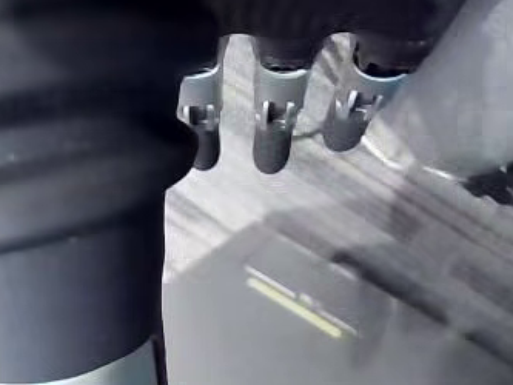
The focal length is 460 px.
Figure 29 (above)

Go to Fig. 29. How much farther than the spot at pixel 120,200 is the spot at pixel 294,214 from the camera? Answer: about 52.3 cm
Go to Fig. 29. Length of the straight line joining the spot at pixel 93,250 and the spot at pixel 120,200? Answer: about 0.7 cm
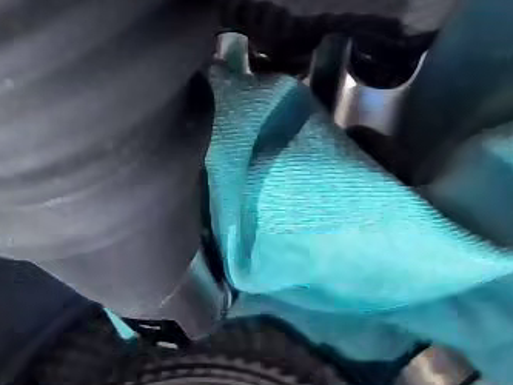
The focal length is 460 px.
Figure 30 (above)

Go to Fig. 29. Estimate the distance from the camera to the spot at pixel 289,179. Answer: about 57.5 cm
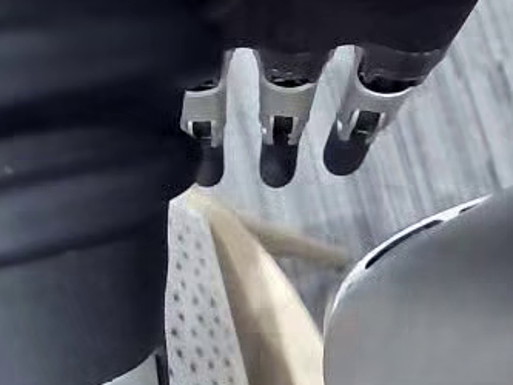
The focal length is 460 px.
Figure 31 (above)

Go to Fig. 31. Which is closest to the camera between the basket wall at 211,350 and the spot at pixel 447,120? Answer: the basket wall at 211,350
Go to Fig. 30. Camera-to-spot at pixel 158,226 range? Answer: about 7.6 cm
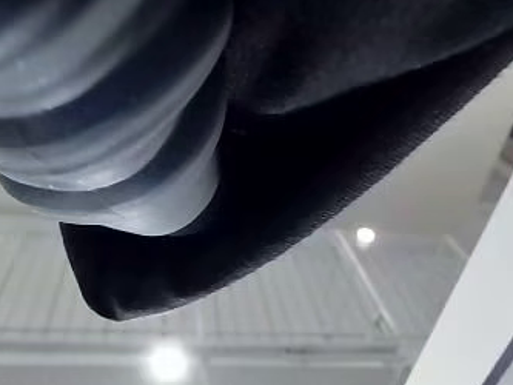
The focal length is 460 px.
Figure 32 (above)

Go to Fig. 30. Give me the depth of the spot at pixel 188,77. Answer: about 7.1 cm
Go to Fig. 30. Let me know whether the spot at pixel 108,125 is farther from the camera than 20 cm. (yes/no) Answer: no
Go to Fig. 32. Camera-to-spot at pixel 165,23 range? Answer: about 6.5 cm
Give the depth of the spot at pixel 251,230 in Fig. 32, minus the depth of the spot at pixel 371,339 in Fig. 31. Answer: -4.5 cm
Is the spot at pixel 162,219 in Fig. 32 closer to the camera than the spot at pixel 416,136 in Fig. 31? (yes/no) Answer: yes
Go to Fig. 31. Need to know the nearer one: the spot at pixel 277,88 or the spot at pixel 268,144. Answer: the spot at pixel 277,88
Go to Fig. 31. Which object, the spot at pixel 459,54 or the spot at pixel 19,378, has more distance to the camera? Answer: the spot at pixel 459,54
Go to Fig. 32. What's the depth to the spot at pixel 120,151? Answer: about 6.6 cm
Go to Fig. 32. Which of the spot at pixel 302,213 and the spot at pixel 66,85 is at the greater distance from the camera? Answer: the spot at pixel 302,213
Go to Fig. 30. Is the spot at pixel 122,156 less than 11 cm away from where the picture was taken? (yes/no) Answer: yes
